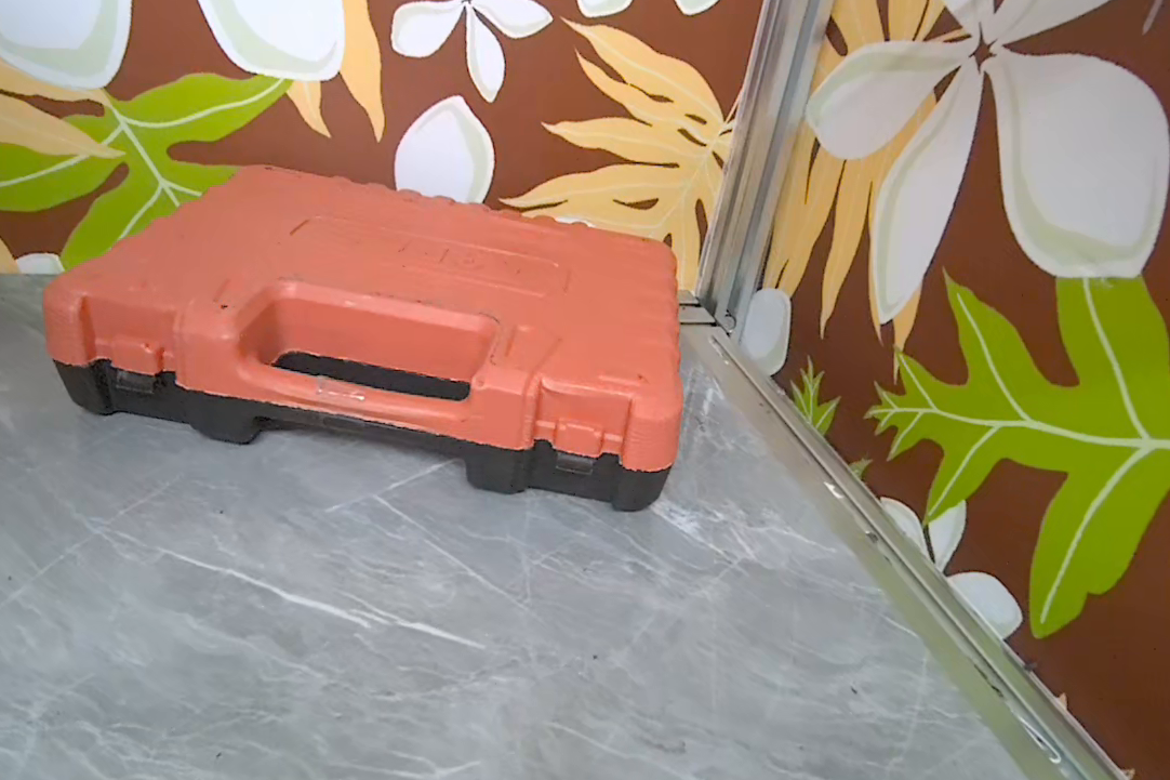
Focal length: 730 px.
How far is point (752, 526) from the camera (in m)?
0.33
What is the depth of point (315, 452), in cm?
32.2
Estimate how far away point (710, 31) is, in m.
0.48
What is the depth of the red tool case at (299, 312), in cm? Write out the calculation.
True span: about 25.5 cm
Edges: (73, 270), (680, 384)
Span in the image = sqrt((680 - 73)^2 + (384 - 270)^2) = 618 px
Distance = focal length * true span / span in the image = 730 * 25.5 / 618 = 30.1 cm
